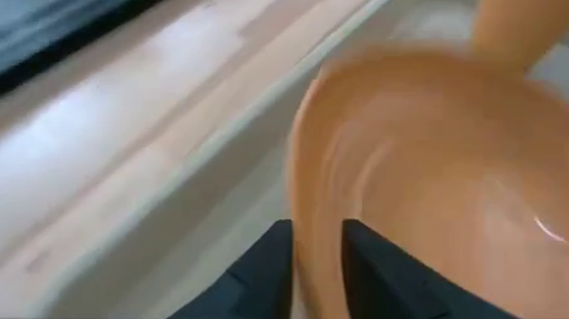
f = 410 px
The point at <449, 139> is how far from the camera in inches? Digits only.
7.5
Can you tell how much farther the camera is from the point at <509, 11> than from the point at <385, 140> in inches? Digits only.
1.9
I want to know how far the point at <172, 82> is from the camera. Measure in inches. Digits only.
11.0
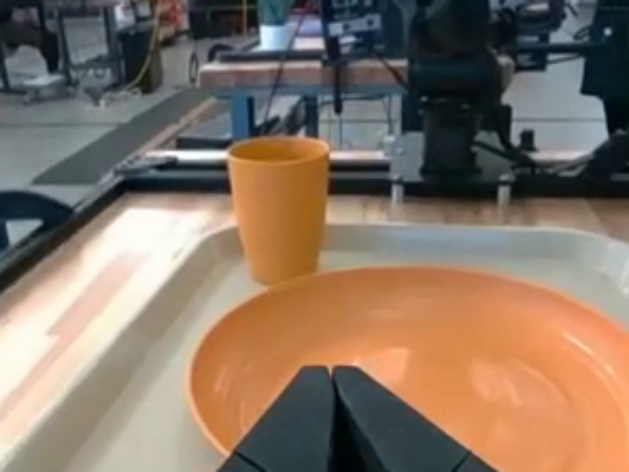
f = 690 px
The point at <69, 139> is how far from the camera in inches? Digits only.
177.4
Can you tell how much farther the camera is from the point at <134, 79> than from the point at <139, 264> in inches? Digits only.
191.1
I want to know how far the point at <45, 160> is from the camera. Measure in inches. Digits only.
159.9
